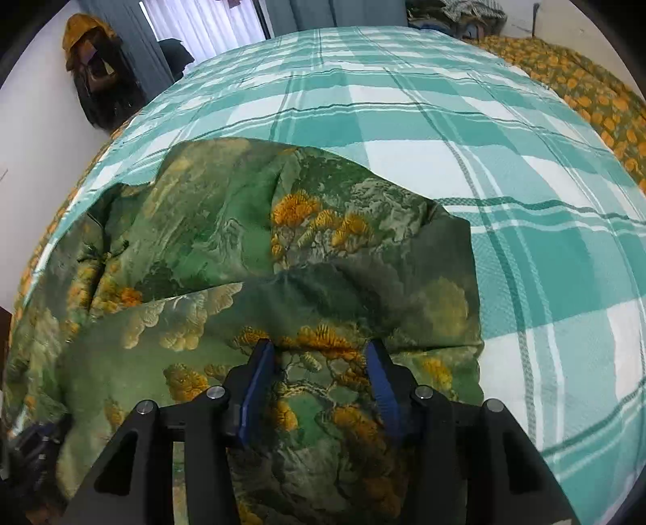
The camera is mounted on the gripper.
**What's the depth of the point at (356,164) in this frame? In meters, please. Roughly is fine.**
approx. 0.13 m

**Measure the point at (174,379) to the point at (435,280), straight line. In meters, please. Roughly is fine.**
approx. 0.12 m

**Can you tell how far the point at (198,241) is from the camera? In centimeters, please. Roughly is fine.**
approx. 12 cm

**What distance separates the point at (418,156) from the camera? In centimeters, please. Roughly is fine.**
approx. 18 cm

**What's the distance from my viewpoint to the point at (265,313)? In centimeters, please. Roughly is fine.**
approx. 10 cm

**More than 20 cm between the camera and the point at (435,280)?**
no

